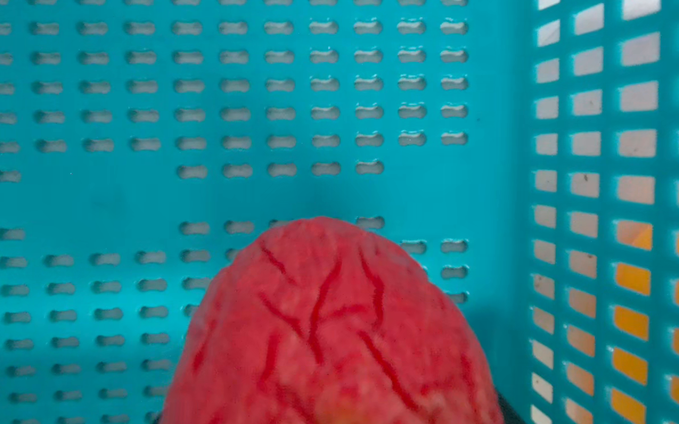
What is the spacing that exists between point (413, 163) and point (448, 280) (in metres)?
0.04

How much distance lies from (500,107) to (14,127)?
16.4cm

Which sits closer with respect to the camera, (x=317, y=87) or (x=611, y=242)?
(x=611, y=242)

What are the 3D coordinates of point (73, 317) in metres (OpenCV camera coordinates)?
(-0.091, 0.033, 0.136)

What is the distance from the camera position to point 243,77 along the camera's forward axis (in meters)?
0.13

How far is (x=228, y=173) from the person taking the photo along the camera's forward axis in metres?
0.13

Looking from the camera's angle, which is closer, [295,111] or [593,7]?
[593,7]

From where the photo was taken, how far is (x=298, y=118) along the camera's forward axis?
0.13 metres

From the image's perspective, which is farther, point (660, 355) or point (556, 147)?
point (556, 147)

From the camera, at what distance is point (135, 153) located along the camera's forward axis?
0.424ft

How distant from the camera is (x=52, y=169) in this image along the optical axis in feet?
0.42

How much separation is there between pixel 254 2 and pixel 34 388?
0.479 ft

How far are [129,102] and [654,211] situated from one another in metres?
0.15

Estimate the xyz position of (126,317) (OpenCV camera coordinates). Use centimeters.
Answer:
(-7.4, 3.4, 13.7)

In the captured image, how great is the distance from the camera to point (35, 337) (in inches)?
5.38

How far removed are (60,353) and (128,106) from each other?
83mm

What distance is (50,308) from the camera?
0.445 feet

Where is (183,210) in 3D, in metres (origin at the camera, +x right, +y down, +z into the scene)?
(-0.054, -0.001, 0.133)

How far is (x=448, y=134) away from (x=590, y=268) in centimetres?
5.8

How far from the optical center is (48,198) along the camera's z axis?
130 millimetres

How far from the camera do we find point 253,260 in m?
0.07
